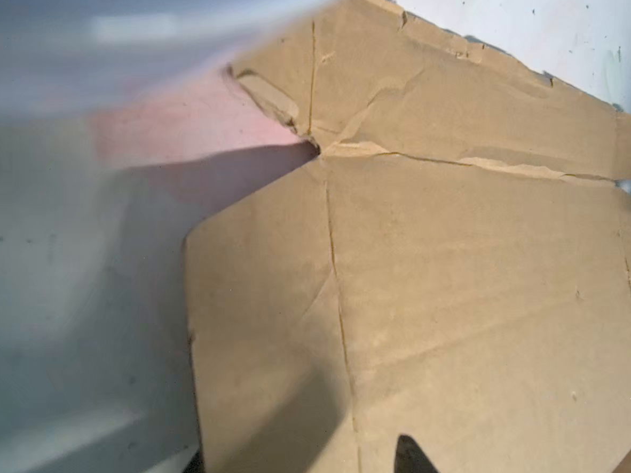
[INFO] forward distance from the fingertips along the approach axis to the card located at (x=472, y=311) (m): 0.060
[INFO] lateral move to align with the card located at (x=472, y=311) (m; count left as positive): -0.071
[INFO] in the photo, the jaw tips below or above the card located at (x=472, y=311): below
